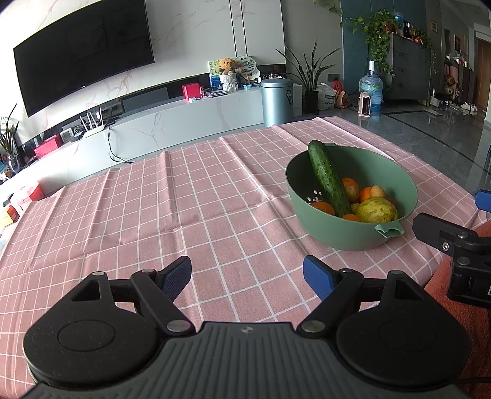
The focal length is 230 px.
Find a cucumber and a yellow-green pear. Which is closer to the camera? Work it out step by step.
Cucumber: at (328, 178), depth ≈ 31.6 cm
Yellow-green pear: at (376, 210), depth ≈ 26.1 cm
Comparison: 26.1 < 31.6
Closer to the camera: yellow-green pear
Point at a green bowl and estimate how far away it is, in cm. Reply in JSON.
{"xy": [322, 227], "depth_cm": 25.5}
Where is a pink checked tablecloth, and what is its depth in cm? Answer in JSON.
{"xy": [184, 199], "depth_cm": 42.2}
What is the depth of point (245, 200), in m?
0.40
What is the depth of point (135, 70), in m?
1.45
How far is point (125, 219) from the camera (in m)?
0.40
